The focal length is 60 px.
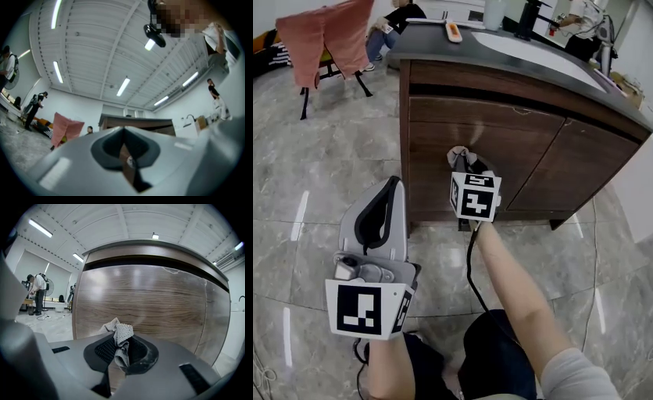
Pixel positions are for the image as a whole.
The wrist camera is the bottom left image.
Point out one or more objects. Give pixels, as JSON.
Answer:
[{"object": "small grey knitted cloth", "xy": [119, 339]}]

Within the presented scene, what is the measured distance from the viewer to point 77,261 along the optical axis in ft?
8.032
